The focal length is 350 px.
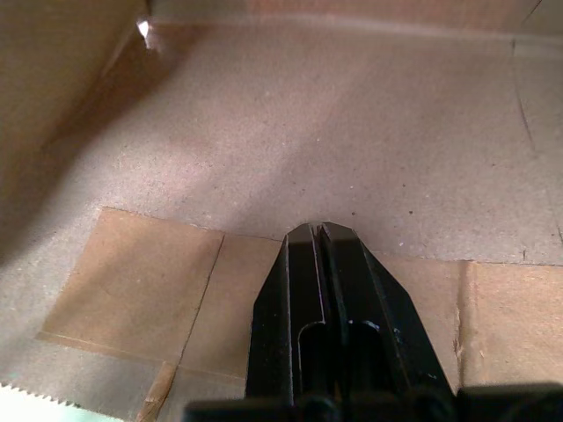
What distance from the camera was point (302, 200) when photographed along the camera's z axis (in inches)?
4.46

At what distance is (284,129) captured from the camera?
126 millimetres

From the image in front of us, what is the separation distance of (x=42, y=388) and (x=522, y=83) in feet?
0.603

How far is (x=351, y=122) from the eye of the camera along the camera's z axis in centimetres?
12.5

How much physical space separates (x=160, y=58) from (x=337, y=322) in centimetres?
13.0

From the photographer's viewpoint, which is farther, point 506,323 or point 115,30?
point 115,30

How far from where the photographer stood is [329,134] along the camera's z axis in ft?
0.405

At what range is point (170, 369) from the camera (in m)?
0.087

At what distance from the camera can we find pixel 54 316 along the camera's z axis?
94mm

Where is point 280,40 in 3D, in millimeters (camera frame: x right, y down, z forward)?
(2, -73, 145)

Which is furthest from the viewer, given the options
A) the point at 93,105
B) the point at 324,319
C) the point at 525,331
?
the point at 93,105

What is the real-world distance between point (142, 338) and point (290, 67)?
4.38 inches

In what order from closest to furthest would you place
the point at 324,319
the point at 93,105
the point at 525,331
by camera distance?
1. the point at 324,319
2. the point at 525,331
3. the point at 93,105

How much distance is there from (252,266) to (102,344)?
44 millimetres

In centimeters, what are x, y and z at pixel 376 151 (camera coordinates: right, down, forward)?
(3.4, -2.1, 12.0)

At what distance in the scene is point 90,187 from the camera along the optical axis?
115 mm

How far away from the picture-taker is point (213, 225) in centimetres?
10.9

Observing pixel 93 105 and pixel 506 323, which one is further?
pixel 93 105

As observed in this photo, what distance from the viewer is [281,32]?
0.147 metres

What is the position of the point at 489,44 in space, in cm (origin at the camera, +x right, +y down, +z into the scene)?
(8.7, -6.8, 13.9)

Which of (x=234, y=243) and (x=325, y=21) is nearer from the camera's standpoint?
(x=234, y=243)

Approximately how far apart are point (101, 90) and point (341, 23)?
0.339 ft

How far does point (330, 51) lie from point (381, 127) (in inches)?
1.70
